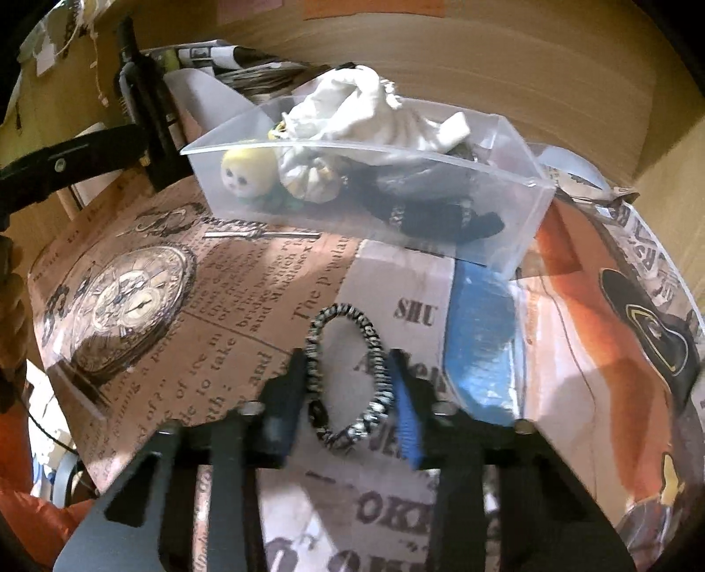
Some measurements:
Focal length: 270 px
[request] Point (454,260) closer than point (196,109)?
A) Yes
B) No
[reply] A
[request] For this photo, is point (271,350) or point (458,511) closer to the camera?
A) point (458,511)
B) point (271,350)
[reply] A
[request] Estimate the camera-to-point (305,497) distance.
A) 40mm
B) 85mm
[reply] B
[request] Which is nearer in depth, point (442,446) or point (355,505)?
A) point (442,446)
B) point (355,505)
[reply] A
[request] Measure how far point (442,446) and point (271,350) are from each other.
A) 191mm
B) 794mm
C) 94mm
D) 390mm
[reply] C
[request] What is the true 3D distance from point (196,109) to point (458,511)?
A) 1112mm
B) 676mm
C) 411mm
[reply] C
